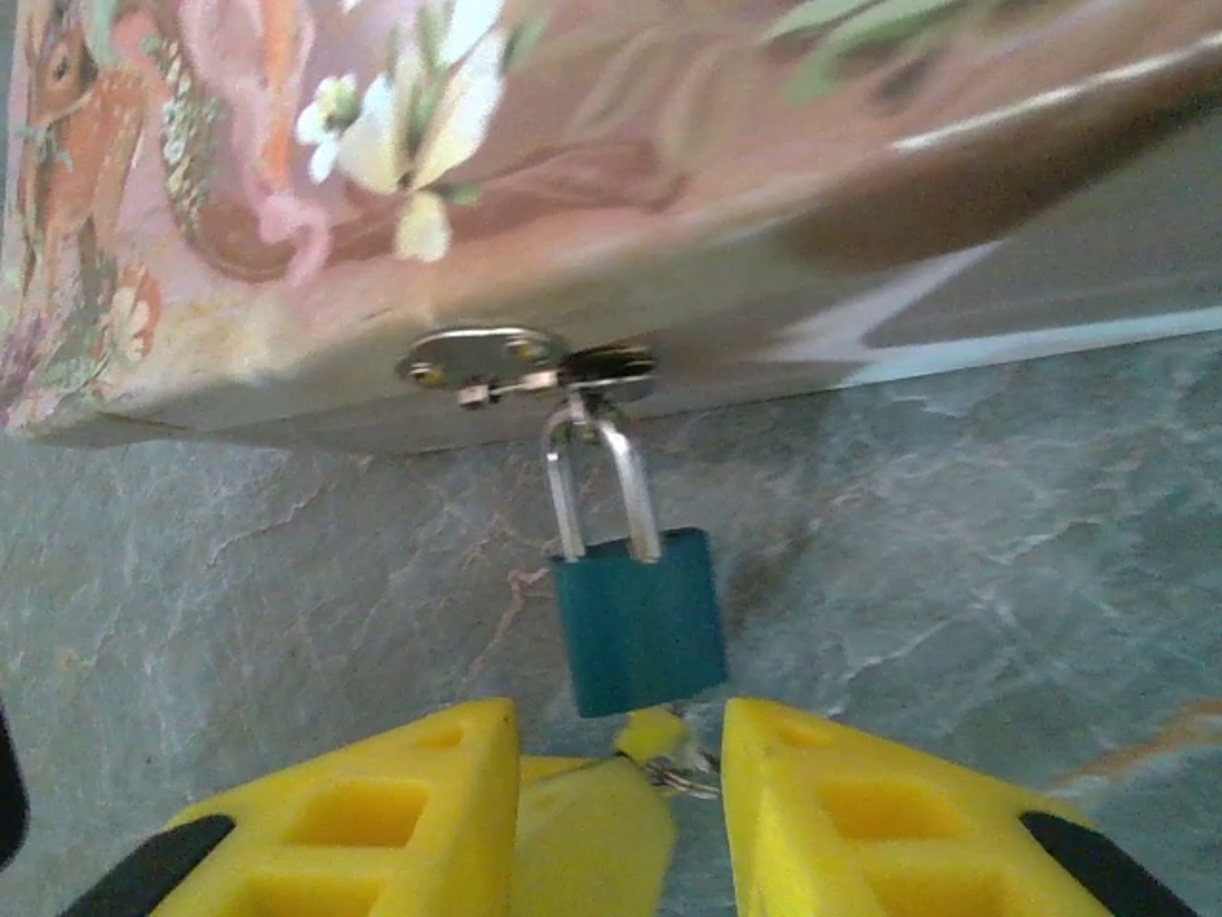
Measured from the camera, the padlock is 109 mm away.
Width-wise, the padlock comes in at 24 mm.
